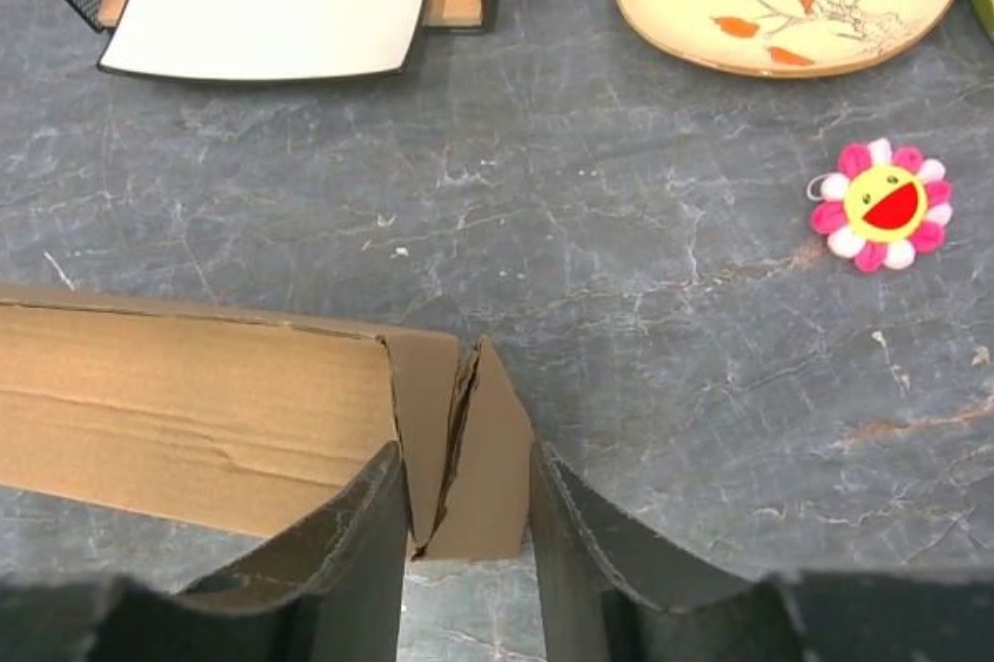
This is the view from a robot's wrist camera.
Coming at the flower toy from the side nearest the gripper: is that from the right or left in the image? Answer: Left
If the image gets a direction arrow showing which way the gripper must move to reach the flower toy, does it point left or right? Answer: Right
